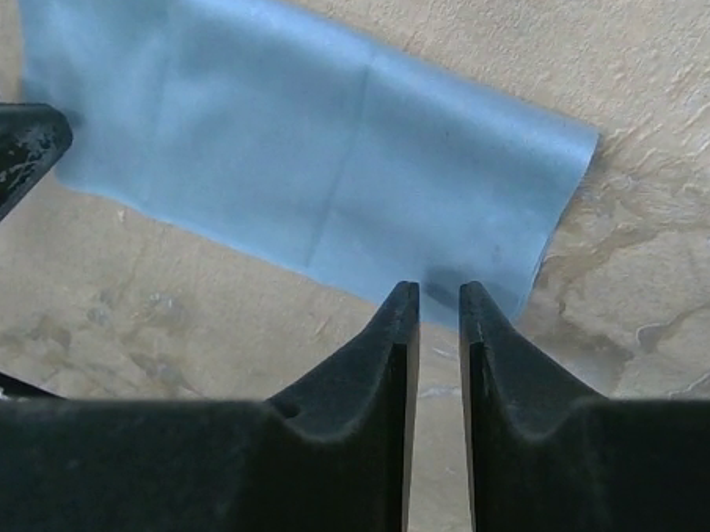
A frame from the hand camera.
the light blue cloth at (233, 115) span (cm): 14
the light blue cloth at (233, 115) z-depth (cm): 15
